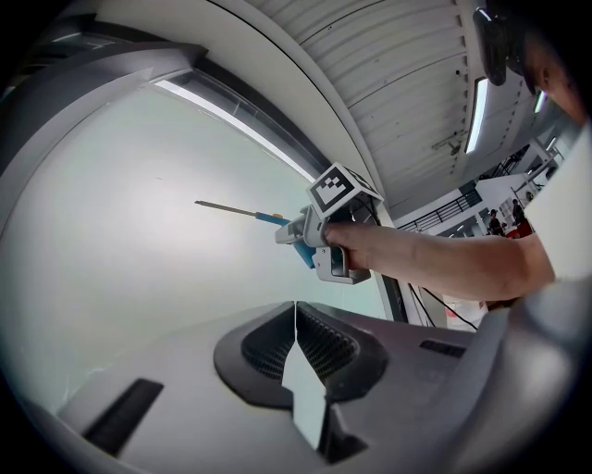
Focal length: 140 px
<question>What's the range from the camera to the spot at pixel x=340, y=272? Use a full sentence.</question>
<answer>Measured from the camera, the spot at pixel x=340, y=272 is 18.8 cm away.</answer>
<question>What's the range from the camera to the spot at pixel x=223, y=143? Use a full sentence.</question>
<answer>Measured from the camera, the spot at pixel x=223, y=143 is 33.4 cm away.</answer>
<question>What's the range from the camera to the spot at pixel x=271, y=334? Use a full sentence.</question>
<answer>Measured from the camera, the spot at pixel x=271, y=334 is 7.6 cm away.</answer>
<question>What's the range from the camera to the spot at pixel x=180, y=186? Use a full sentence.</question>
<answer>Measured from the camera, the spot at pixel x=180, y=186 is 20.6 cm away.</answer>
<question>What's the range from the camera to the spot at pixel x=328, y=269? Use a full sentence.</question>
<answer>Measured from the camera, the spot at pixel x=328, y=269 is 19.3 cm away.</answer>
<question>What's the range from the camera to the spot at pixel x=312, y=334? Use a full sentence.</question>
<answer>Measured from the camera, the spot at pixel x=312, y=334 is 8.2 cm away.</answer>
